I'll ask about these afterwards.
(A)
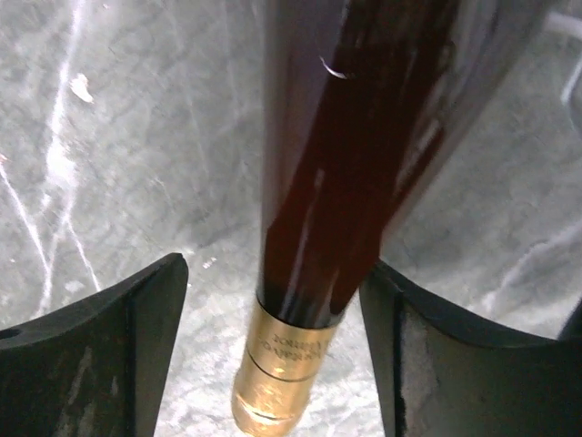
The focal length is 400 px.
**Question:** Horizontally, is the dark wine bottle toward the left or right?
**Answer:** Right

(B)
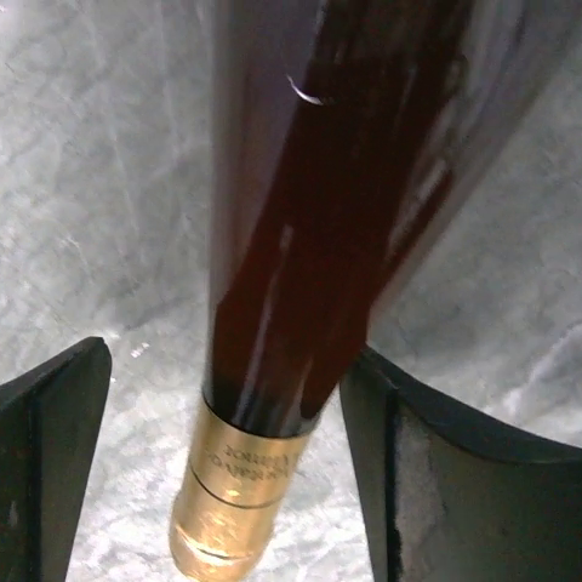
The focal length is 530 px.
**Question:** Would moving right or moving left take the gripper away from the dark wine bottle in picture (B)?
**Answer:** Left

